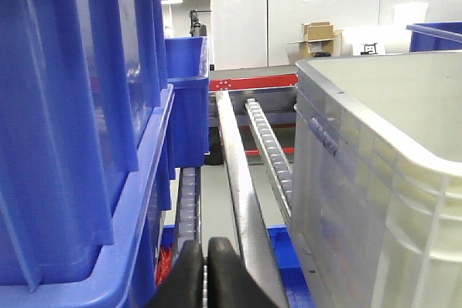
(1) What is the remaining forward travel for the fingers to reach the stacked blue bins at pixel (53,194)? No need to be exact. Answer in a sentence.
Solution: Projected onto the approach axis, the distance from the fingertips to the stacked blue bins at pixel (53,194) comes to 3 inches.
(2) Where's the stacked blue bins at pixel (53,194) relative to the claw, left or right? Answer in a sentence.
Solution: The side of the gripper that the stacked blue bins at pixel (53,194) is on is the left.
